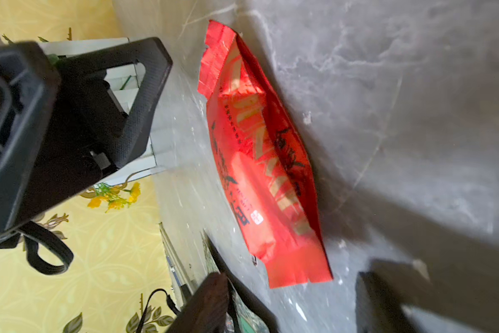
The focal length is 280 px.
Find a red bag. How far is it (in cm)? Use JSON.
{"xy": [259, 153], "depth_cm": 10.9}
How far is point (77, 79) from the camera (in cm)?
16.0
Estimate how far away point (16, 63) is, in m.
0.091
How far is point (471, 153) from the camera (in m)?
0.062
